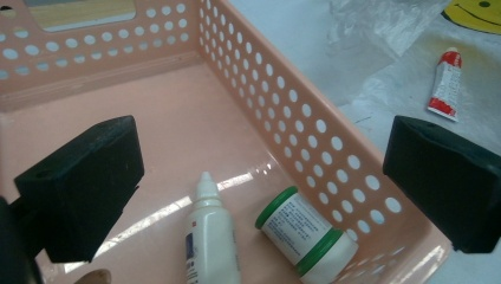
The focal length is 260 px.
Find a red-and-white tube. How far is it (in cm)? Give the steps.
Location: (442, 104)
Edges: (434, 83), (459, 84)
Size in the image = √((459 − 434)² + (84 − 83)²) = 25 px
Physical size ≈ 2.8 cm
Depth = focal length × physical size ÷ size in the image = 260 × 2.8 ÷ 25 = 29.1 cm
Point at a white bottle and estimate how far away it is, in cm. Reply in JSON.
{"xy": [213, 269], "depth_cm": 14.2}
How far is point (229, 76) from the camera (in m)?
0.25
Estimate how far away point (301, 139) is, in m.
0.18
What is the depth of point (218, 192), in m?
0.18
